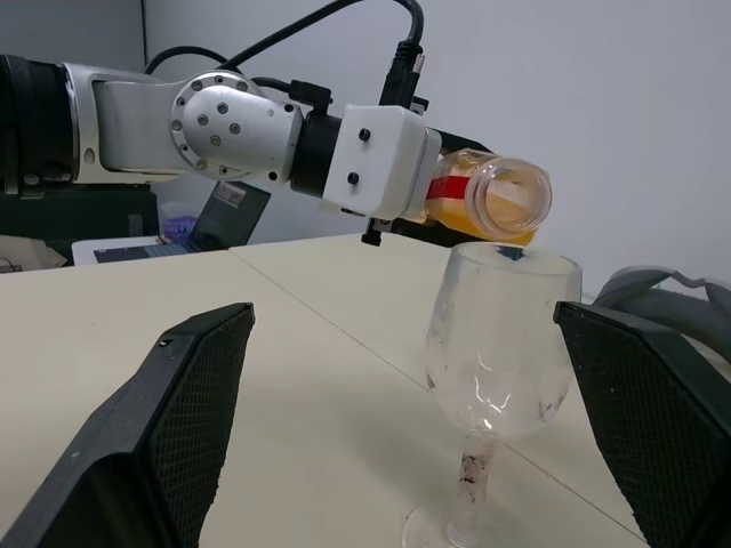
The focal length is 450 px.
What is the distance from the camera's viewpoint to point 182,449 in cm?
6.5

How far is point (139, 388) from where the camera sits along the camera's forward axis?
65 millimetres

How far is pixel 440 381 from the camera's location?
223mm

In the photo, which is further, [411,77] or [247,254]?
[247,254]

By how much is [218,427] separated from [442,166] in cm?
18.0

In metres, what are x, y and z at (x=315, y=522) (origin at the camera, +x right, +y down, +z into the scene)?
(-0.026, 0.145, 0.262)

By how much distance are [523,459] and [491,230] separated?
196mm

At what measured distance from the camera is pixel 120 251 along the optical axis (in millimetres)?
928

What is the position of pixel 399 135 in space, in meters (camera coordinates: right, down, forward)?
(0.016, -0.056, 0.180)

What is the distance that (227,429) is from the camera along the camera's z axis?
0.082 m

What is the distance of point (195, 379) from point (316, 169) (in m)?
0.185

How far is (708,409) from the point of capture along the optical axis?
6.0cm

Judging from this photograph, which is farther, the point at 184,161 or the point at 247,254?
the point at 247,254

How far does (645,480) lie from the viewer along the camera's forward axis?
0.071 meters

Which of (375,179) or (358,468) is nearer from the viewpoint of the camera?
(375,179)

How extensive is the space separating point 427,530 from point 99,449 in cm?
24.9

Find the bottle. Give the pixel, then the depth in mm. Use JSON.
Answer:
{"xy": [492, 196], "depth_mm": 203}

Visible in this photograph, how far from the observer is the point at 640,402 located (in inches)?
2.86
